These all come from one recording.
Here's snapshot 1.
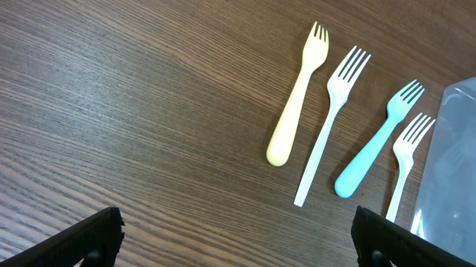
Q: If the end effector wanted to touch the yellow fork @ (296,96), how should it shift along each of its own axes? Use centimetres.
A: 5.7 centimeters to the right, then 0.0 centimeters up, then 16.0 centimeters forward
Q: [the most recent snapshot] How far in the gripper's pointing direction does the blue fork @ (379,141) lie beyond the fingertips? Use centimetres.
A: about 15.4 centimeters
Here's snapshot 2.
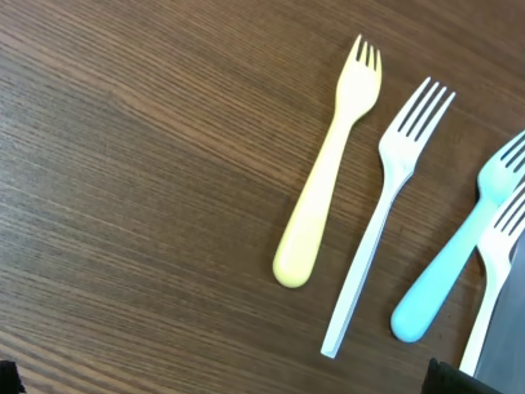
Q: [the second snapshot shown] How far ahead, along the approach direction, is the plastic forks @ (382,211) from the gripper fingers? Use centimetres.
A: about 15.6 centimeters
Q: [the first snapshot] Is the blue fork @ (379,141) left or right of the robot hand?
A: right
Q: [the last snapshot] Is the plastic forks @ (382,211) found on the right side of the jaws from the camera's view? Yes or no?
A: yes
